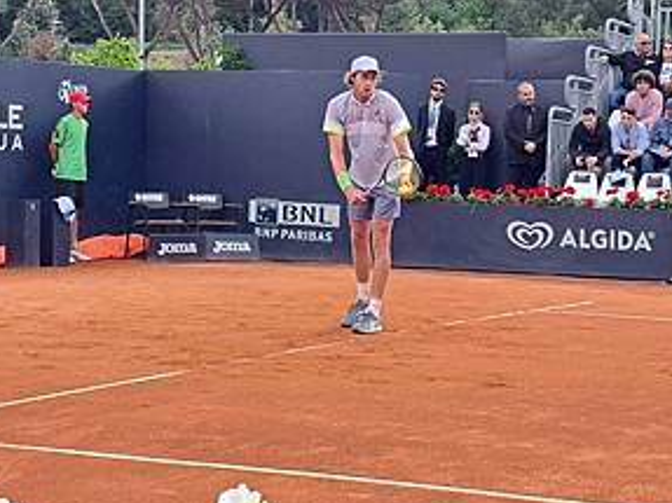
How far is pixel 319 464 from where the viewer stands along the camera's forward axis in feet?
23.5

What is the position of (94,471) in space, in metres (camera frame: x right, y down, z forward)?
(-0.97, 0.89, 6.96)

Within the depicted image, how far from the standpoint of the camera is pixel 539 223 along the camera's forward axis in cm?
2106

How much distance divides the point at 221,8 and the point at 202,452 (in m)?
53.3

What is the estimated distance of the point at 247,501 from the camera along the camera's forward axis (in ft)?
9.96

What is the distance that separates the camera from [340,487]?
21.9ft

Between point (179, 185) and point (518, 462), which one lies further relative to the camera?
point (179, 185)

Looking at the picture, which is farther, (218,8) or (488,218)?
(218,8)

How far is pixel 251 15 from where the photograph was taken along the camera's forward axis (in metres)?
58.8

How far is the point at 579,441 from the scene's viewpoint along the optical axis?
791cm

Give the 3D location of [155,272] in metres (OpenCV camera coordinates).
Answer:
(-2.12, 0.25, 20.27)

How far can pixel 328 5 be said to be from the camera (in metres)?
60.0

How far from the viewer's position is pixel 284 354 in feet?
36.7

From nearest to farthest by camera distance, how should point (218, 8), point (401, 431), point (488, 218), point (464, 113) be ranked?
point (401, 431) → point (488, 218) → point (464, 113) → point (218, 8)

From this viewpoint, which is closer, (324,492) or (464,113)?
(324,492)

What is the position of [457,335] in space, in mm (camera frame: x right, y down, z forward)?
(898, 621, 12702)

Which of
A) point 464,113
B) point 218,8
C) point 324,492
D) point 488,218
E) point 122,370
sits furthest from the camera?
point 218,8

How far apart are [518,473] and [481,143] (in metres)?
16.6

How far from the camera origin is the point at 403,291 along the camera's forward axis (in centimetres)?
1732

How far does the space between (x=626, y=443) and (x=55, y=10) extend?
5754cm

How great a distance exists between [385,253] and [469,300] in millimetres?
3764

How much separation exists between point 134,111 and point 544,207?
257 inches

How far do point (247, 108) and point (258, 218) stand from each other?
158 centimetres
